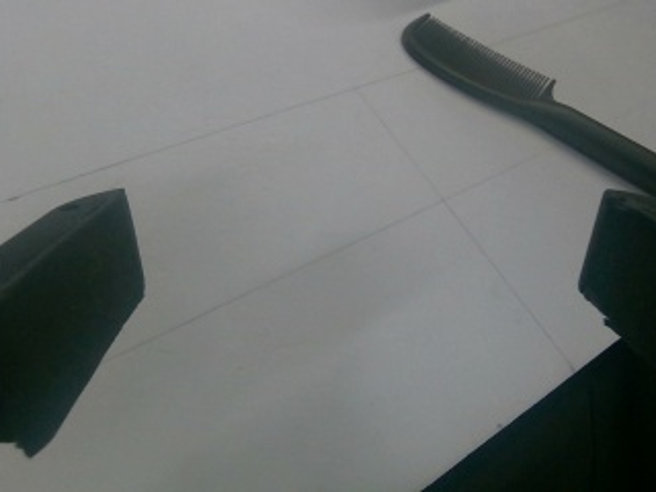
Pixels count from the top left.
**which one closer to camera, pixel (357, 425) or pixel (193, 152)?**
pixel (357, 425)

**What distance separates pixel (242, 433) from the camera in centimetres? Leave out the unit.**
17.8

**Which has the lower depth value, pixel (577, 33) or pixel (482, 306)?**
pixel (482, 306)

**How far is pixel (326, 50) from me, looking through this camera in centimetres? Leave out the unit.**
29.2

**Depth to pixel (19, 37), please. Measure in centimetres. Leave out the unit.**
25.6

